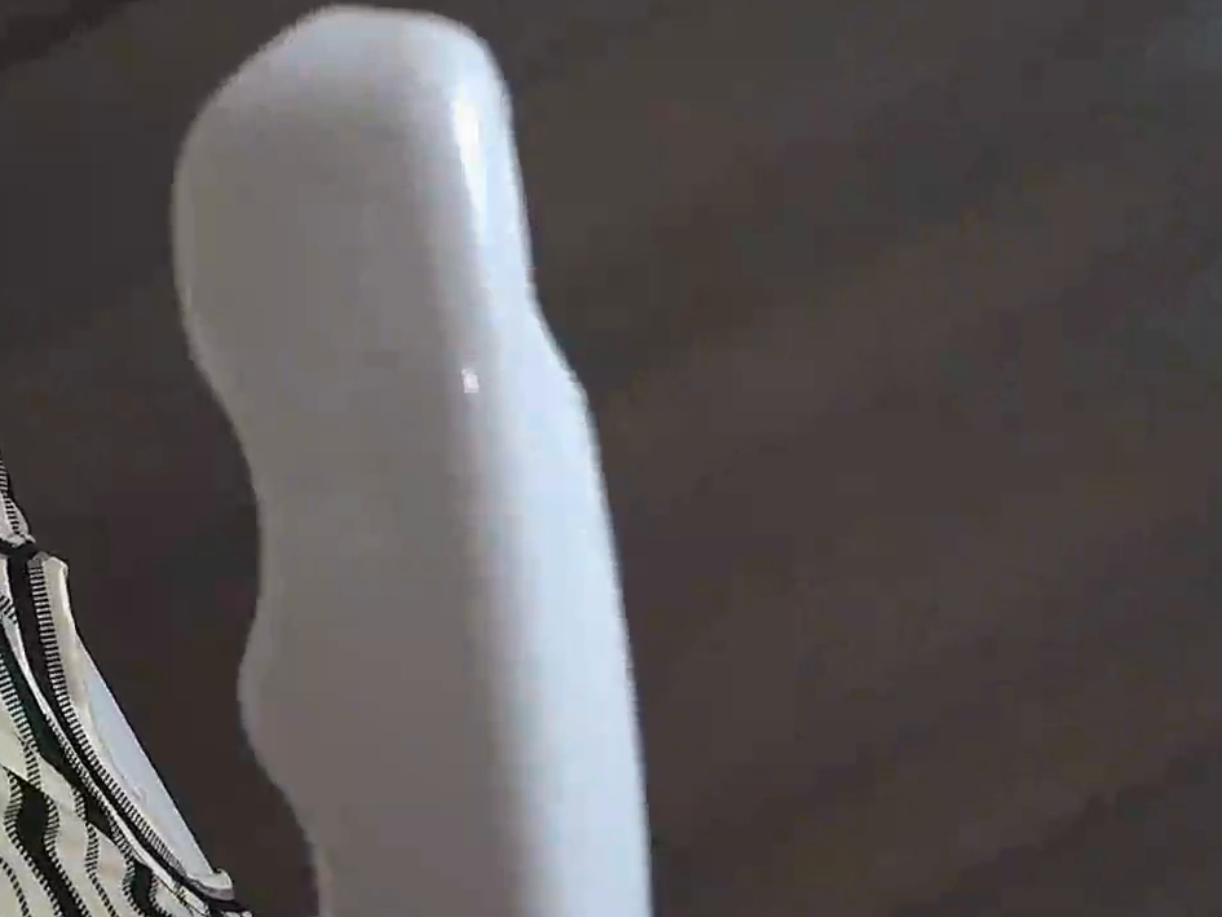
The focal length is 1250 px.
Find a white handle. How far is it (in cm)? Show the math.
Position in the image: (439, 705)
Edges: (252, 632), (616, 577)
Apparent span = sqrt((616 - 252)^2 + (632 - 577)^2) = 368 px
True span ≈ 2.5 cm
Distance = focal length * true span / apparent span = 1250 * 2.5 / 368 = 8.5 cm
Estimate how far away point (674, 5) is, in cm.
105.5
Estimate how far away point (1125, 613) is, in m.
1.171
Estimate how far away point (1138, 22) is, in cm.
111.2
